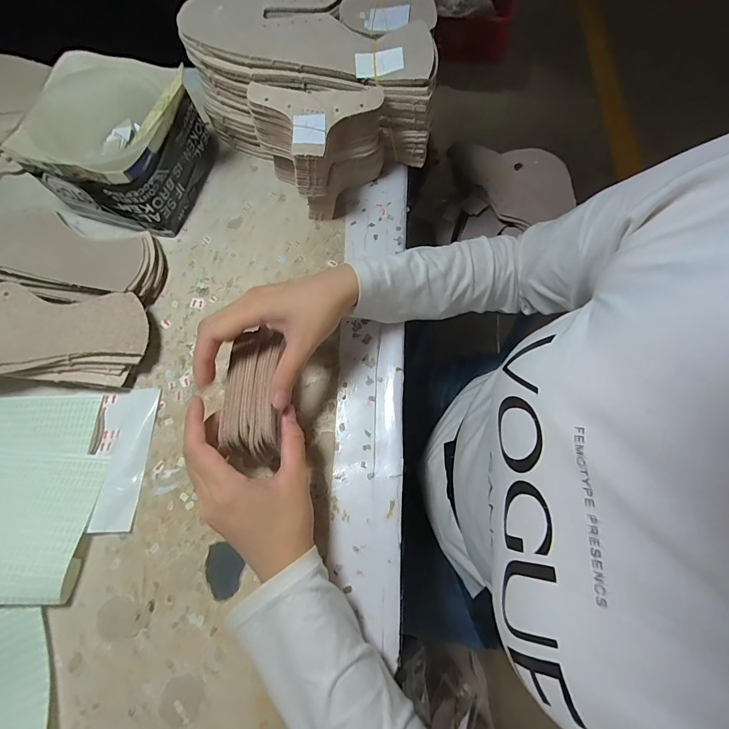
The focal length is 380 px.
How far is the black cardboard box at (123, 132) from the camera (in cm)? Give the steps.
Edges: (44, 84), (202, 186)
True span: about 20.1 cm
Apparent span = sqrt((202 - 44)^2 + (186 - 84)^2) = 188 px
Depth = focal length * true span / apparent span = 380 * 20.1 / 188 = 40.6 cm
